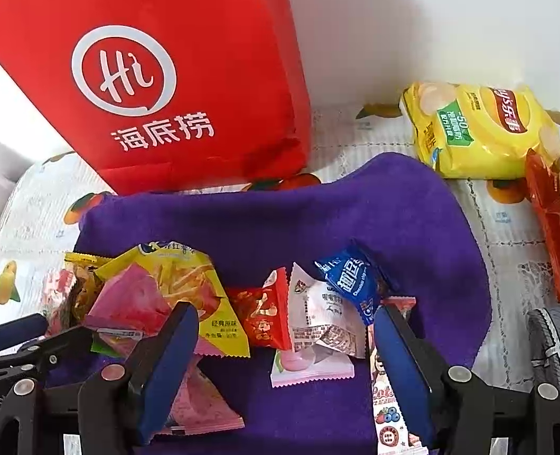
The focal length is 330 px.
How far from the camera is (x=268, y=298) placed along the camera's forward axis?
21.1 cm

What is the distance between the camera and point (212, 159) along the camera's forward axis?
0.278m

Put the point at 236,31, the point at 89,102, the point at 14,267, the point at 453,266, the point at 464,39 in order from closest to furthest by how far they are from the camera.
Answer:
the point at 236,31 < the point at 453,266 < the point at 89,102 < the point at 464,39 < the point at 14,267

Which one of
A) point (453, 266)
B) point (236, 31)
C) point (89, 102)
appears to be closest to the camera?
point (236, 31)

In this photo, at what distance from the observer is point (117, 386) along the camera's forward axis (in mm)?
69

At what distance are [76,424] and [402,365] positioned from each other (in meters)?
0.094

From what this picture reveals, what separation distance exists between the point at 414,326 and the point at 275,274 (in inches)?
4.07

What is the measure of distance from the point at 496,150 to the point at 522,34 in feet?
0.509

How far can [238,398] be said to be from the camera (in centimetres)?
21.1

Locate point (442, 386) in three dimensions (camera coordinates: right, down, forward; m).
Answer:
(0.042, 0.041, 0.070)

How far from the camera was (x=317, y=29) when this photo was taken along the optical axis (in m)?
0.273

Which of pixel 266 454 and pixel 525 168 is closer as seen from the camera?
pixel 266 454

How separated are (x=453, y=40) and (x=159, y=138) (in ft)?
0.995

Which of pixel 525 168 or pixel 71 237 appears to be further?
pixel 71 237

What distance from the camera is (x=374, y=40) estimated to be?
0.277 meters

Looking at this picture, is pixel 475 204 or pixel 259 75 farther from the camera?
pixel 475 204

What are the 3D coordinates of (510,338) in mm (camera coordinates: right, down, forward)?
(175, 85, 192)

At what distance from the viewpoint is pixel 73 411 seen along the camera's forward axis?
0.063 meters

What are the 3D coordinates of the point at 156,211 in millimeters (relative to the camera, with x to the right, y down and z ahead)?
(-114, -15, 283)

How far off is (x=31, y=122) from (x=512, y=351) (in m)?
0.641

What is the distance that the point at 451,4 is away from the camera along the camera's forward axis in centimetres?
22.5

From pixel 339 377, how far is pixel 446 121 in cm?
22.0

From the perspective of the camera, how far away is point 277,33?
0.178 metres
